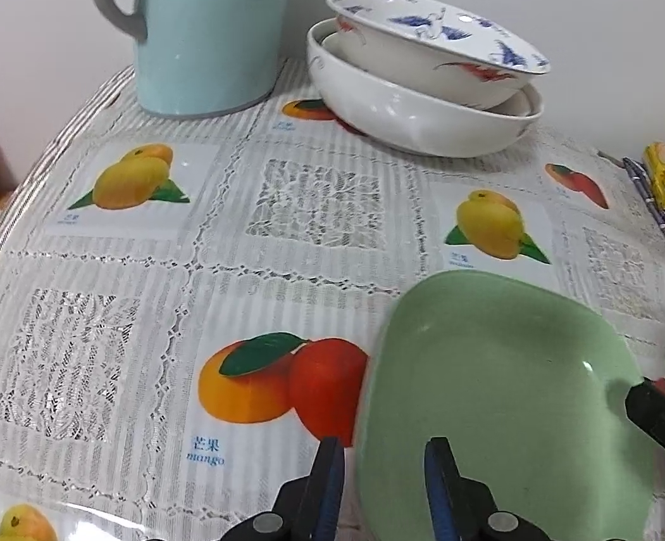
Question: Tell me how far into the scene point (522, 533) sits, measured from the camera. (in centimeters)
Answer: 5.7

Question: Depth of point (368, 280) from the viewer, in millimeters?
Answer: 209

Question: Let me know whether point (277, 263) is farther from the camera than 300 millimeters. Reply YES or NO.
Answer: NO

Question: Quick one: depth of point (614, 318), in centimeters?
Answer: 22.9

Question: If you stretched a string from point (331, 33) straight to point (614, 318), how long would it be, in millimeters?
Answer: 313

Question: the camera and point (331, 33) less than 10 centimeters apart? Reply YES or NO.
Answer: NO

